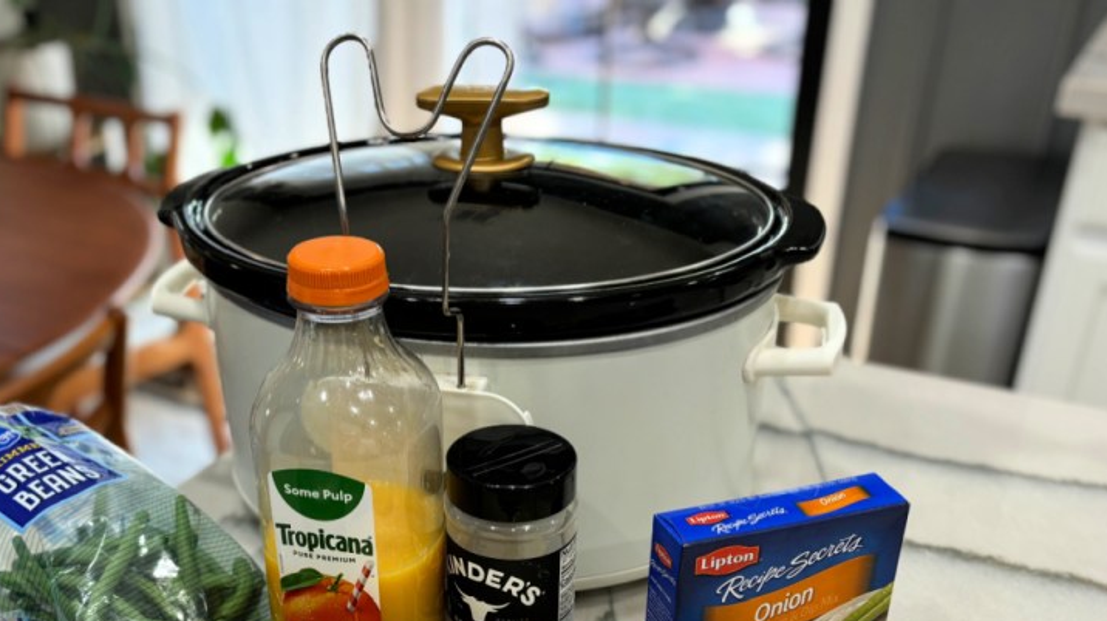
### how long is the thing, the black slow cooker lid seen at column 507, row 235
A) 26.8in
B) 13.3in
B

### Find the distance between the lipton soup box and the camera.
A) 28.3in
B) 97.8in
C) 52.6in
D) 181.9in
A

